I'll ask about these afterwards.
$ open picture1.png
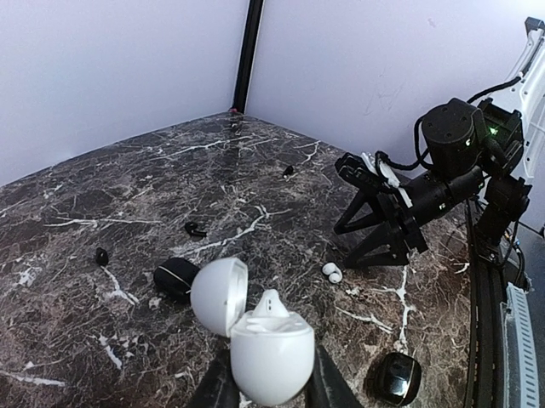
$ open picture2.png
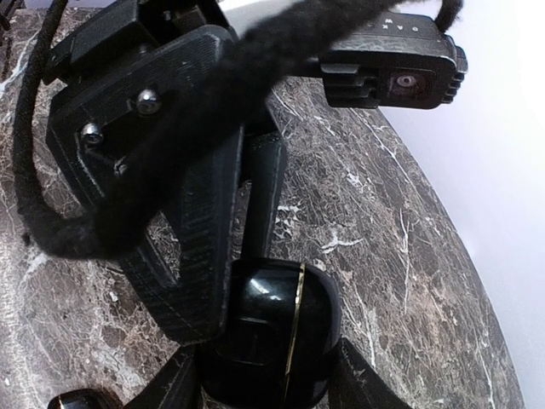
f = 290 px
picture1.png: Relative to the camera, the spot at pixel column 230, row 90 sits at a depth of 34 inches.
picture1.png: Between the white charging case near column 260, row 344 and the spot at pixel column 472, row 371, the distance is 13 inches.
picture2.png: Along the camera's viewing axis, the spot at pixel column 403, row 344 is 11 inches out.
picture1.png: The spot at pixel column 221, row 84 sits 32 inches from the camera.
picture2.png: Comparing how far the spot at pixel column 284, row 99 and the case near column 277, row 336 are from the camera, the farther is the spot at pixel column 284, row 99.
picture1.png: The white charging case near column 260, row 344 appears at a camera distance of 3 inches.
